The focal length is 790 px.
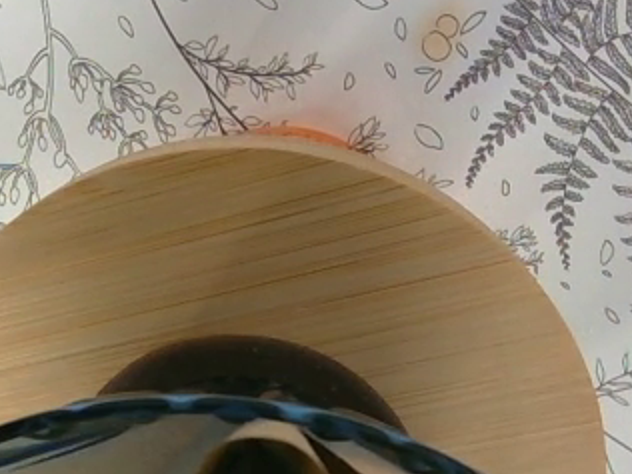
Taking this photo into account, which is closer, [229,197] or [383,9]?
[229,197]

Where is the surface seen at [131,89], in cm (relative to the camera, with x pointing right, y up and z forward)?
(-5.9, 4.7, 25.2)

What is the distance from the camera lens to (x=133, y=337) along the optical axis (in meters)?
0.12

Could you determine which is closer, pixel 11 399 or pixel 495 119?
pixel 11 399

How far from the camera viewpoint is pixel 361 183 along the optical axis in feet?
0.39

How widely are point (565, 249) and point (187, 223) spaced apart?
0.581ft

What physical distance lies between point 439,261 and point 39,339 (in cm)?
6.6

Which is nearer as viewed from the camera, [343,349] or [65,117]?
[343,349]

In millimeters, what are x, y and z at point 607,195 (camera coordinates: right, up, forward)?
(91, 12, 260)

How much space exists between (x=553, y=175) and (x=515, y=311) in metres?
0.14

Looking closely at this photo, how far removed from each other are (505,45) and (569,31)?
18mm

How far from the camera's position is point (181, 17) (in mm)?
246

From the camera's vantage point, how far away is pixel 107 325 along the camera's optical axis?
12.4cm

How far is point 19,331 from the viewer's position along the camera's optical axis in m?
0.12

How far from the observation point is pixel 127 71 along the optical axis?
25.1cm

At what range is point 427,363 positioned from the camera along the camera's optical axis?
12.9cm

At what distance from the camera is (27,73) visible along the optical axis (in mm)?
251

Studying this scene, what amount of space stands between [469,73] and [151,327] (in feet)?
0.52

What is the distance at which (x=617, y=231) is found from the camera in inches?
10.35

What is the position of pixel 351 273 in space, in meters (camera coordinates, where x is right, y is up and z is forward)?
(0.005, -0.006, 0.122)

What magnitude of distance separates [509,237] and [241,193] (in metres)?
0.17
